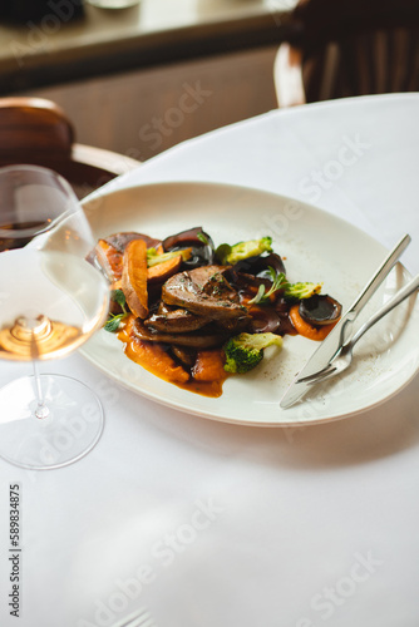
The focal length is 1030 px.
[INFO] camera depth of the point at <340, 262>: 37.3 in
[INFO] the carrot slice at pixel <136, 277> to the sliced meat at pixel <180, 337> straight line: 2.7 in
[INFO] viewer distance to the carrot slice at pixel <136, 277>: 33.7 in
